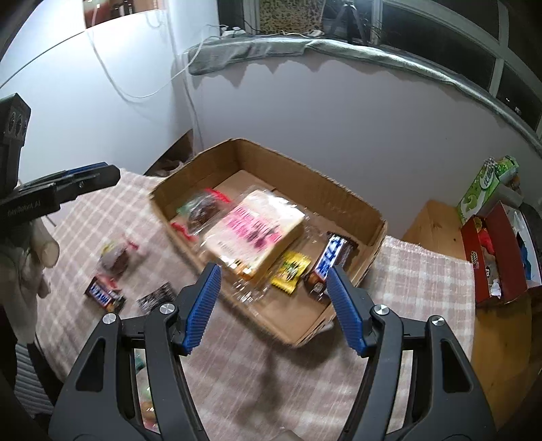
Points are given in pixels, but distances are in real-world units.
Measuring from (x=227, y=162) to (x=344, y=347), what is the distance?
1.016ft

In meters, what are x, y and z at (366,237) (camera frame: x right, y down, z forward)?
(0.118, 0.029, 0.241)

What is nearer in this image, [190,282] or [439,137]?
[190,282]

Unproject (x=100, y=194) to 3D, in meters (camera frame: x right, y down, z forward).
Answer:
(-0.382, -0.043, 0.350)

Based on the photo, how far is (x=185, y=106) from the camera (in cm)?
67.8

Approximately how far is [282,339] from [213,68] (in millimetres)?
718

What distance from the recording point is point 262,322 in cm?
14.7

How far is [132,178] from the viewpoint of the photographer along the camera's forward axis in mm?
371

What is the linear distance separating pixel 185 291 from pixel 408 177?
740 millimetres

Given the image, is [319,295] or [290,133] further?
[290,133]

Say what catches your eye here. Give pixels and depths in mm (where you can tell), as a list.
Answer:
- green carton (480, 189)
- small dark packet (156, 299): 210 mm
- open red box (488, 257)
- yellow packet (291, 271): 220 mm
- pink label (254, 233): 229 mm
- shallow cardboard box (305, 169): 262 mm

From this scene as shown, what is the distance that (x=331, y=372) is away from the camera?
0.163m

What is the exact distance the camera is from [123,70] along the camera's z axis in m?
0.367

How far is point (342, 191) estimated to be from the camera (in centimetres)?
23.6

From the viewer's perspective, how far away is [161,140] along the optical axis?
631mm

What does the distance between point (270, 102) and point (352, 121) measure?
257 millimetres

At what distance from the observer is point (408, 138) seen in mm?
506
